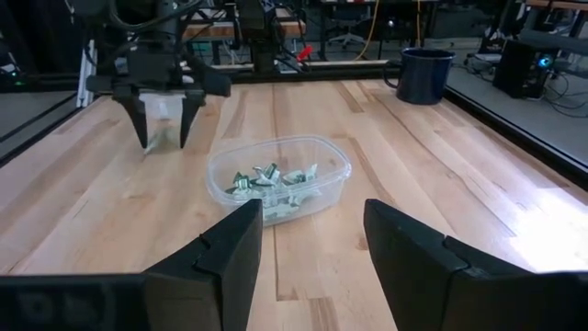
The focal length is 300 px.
measured depth of the spot at <97, 207> ... 12.8 inches
closer to camera (the spot at <406, 165> vs the spot at <294, 293>) ... The spot at <294, 293>
nearer of the spot at <39, 242> and the spot at <531, 46> ... The spot at <39, 242>
depth to the spot at <455, 225> ... 11.7 inches
the spot at <286, 126> observed depth ... 19.7 inches
